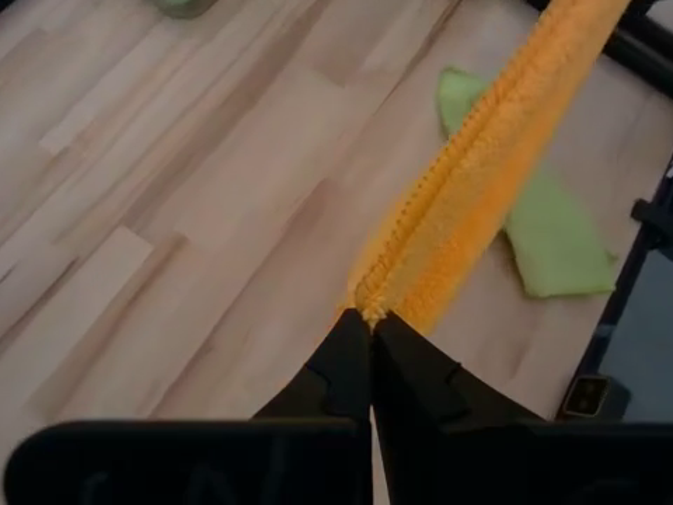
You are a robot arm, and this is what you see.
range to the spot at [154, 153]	46.3 centimeters
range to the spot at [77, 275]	42.0 centimeters
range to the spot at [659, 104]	60.1 centimeters
